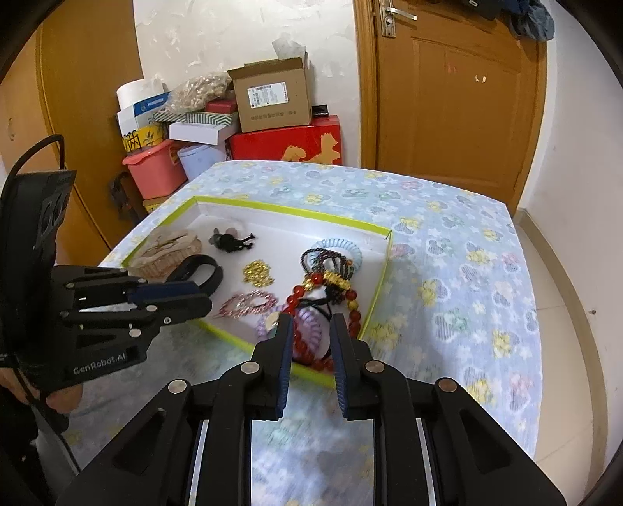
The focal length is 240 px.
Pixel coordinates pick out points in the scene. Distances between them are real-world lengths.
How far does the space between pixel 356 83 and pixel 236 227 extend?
0.796 metres

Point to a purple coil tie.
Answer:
[308,323]

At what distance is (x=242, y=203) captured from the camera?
0.936ft

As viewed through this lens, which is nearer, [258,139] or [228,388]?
[228,388]

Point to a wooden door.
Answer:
[456, 90]

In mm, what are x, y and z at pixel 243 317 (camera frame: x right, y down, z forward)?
(-60, 50, 204)

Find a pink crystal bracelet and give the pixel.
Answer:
(245,302)

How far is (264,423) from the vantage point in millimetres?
139

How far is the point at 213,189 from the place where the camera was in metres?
0.391

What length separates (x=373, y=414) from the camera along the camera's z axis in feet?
0.213

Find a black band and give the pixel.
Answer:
(203,273)

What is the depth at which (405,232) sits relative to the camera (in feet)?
0.868

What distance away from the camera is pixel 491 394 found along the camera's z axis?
0.126 meters

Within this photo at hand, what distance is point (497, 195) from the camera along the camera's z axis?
36.26 inches

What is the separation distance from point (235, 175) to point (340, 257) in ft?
1.010

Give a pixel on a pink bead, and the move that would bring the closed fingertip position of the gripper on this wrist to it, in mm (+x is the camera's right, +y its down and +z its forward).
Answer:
(231,231), offset (-94, -72, 143)

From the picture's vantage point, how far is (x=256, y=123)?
2.350 ft

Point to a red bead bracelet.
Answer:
(351, 308)

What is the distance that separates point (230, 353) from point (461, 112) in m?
1.080

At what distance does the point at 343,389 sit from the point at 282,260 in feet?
0.600

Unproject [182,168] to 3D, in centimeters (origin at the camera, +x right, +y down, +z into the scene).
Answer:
(-51.1, -37.1, 80.9)

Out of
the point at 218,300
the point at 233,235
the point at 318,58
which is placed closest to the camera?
the point at 218,300
